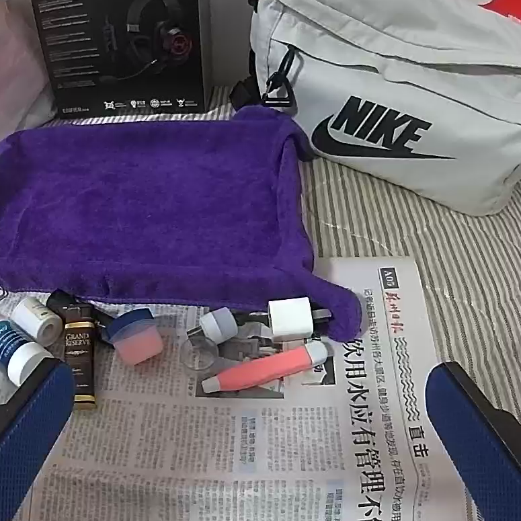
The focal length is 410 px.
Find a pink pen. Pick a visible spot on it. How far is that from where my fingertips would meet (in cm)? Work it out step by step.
Where the fingertips would meet: pixel (255, 358), depth ≈ 12.9 cm
Pink pen: pixel (251, 374), depth ≈ 26.8 cm
Forward = object depth − fingertip depth = 26.8 − 12.9 = 13.9 cm
Right of the fingertips ≈ -0.2 cm
Down from the fingertips ≈ 5.0 cm
Straight-line distance = √(forward² + right² + down²) = √(13.9² + (-0.2)² + 5.0²) = 14.8 cm
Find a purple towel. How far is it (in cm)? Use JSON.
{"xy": [187, 213], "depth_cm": 38.2}
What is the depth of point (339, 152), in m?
0.413
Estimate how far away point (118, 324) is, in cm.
27.9
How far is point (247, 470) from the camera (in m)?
0.225
